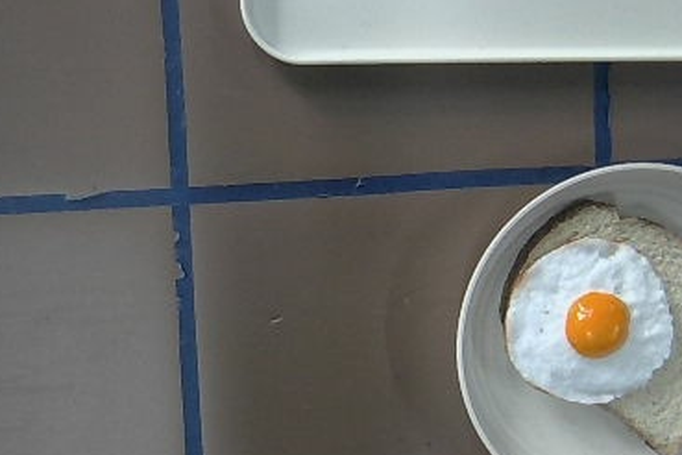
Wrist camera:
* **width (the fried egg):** 91 millimetres.
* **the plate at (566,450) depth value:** 495 millimetres.
